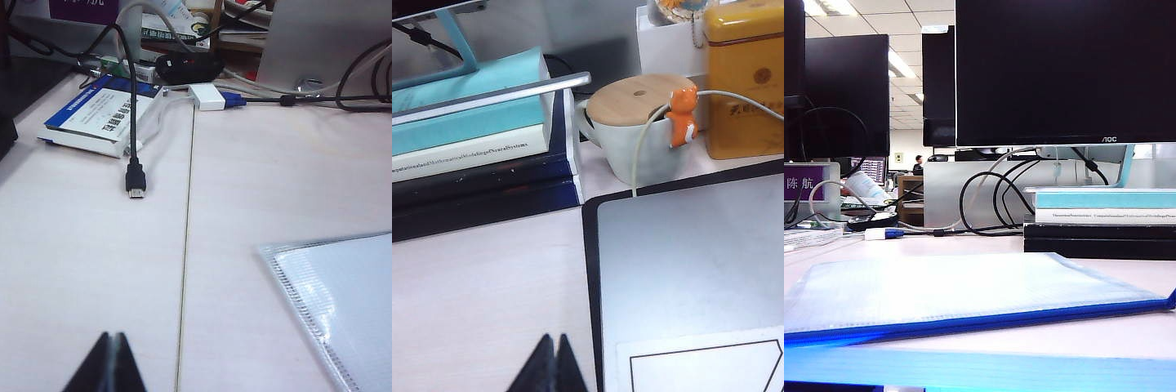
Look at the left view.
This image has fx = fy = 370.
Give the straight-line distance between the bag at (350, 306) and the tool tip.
About 9.6 in.
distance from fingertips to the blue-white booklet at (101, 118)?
About 14.3 in.
